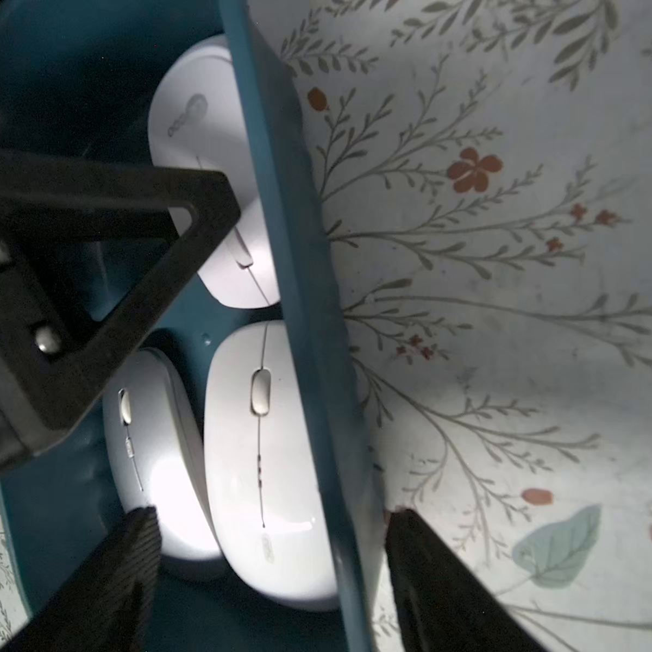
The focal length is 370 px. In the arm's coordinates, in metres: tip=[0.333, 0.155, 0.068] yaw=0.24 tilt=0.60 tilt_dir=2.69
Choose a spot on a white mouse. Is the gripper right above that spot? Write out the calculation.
White mouse: pixel (264, 496)
Spot straight below the gripper: (350, 437)
Error right in the picture ≈ -0.022 m
Error up in the picture ≈ -0.015 m
Picture right, in the arm's axes = (cos(yaw), sin(yaw)) = (cos(0.24), sin(0.24)) = (0.971, 0.238)
Picture up, in the arm's axes = (-sin(yaw), cos(yaw)) = (-0.238, 0.971)
Move = error right × picture right + error up × picture up = -0.022 × (0.971, 0.238) + (-0.015) × (-0.238, 0.971) = (-0.018, -0.020) m
Goal = tip + move = (0.333, 0.155) + (-0.018, -0.020) = (0.315, 0.135) m
Length of the move = √((-0.018)² + (-0.020)²) = 0.027 m
Lined up (within 0.02 m)? 0.027 ≥ 0.02, so no
